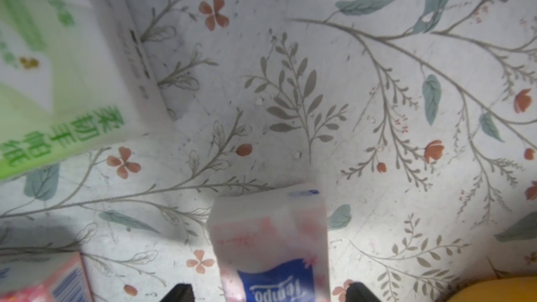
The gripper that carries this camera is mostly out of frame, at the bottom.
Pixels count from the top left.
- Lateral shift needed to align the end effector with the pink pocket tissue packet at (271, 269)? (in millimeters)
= right: 2
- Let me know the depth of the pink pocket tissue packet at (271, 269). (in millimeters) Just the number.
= 86
